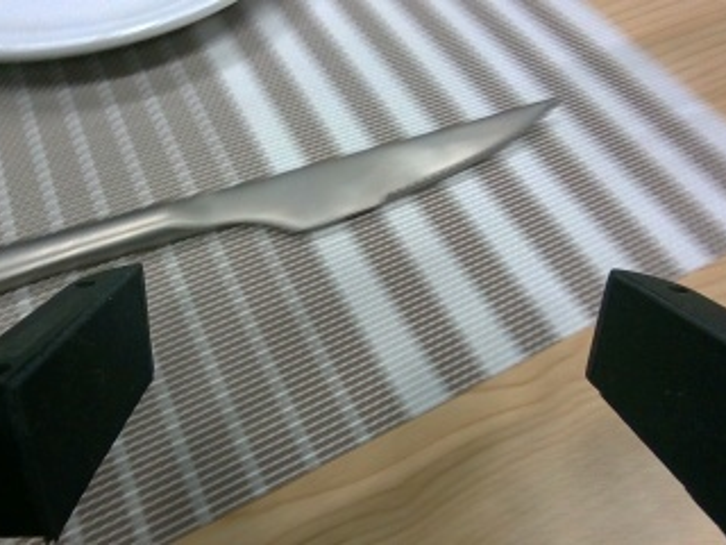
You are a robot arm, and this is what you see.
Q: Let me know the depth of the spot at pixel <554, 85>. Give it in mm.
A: 181 millimetres
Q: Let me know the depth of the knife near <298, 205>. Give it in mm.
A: 140 millimetres
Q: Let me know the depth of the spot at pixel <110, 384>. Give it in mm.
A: 77 millimetres
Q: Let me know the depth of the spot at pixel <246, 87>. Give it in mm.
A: 167 millimetres
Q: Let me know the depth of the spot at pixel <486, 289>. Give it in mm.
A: 137 millimetres
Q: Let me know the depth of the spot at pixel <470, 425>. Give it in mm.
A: 119 millimetres
